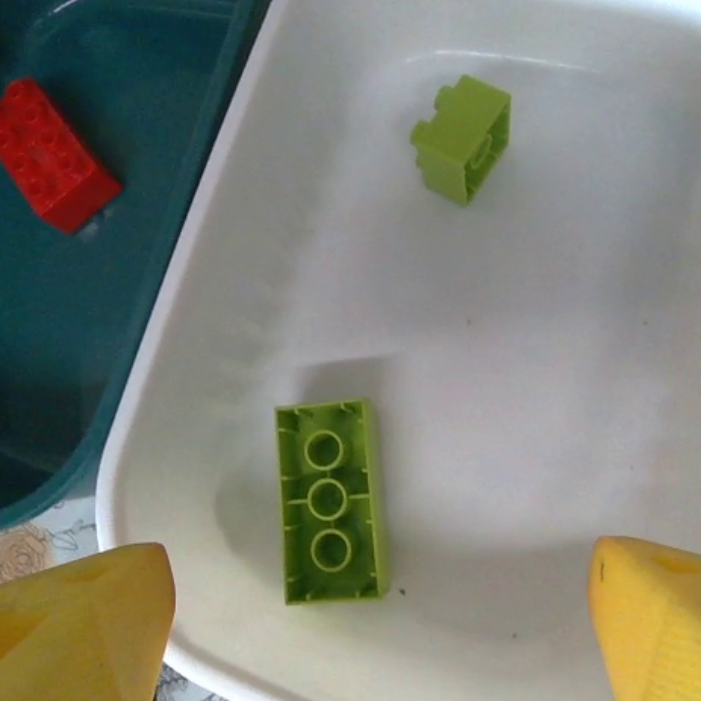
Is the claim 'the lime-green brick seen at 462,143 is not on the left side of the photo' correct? yes
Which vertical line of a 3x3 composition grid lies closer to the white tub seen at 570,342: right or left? right
